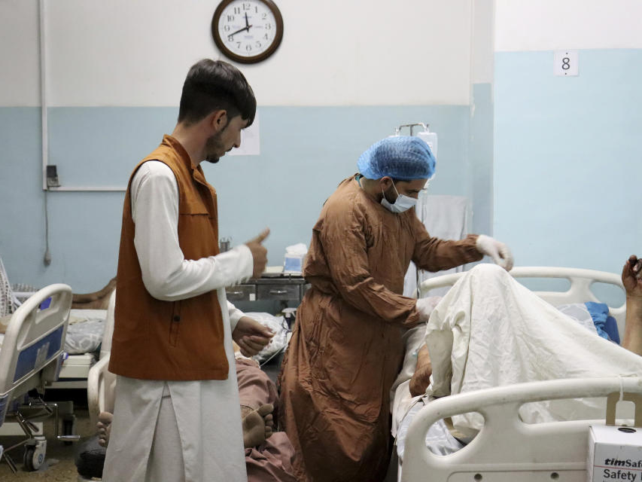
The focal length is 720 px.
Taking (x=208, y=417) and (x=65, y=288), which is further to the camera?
(x=65, y=288)

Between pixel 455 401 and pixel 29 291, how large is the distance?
404cm

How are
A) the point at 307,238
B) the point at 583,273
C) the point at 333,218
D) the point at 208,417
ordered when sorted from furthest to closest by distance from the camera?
the point at 307,238 > the point at 583,273 > the point at 333,218 > the point at 208,417

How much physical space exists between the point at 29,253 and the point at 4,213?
1.08 ft

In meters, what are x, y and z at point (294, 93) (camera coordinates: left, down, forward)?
(0.18, -1.02, 5.03)

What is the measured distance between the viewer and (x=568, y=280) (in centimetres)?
369

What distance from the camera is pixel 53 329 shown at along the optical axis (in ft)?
11.1

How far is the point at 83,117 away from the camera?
5099mm

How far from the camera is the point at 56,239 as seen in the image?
5.15 meters

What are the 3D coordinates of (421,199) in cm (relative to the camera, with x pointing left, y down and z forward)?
(-58, -24, 411)

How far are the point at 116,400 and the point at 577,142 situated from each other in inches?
102

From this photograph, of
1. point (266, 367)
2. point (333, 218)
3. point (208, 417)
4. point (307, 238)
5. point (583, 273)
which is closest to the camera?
point (208, 417)

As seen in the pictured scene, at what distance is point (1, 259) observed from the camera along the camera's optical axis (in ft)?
16.8

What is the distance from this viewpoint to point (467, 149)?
4991 millimetres

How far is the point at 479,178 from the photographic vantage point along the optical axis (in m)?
4.60

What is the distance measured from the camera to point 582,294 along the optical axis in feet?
11.0

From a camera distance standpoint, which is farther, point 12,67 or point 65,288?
point 12,67

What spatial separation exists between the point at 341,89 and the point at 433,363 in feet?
10.2

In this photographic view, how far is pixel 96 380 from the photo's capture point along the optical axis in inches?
104

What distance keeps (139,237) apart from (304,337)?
1461mm

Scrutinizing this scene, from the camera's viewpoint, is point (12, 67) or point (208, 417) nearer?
point (208, 417)

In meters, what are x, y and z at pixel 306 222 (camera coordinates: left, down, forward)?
(0.10, -0.13, 5.12)

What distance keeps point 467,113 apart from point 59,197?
9.57 feet
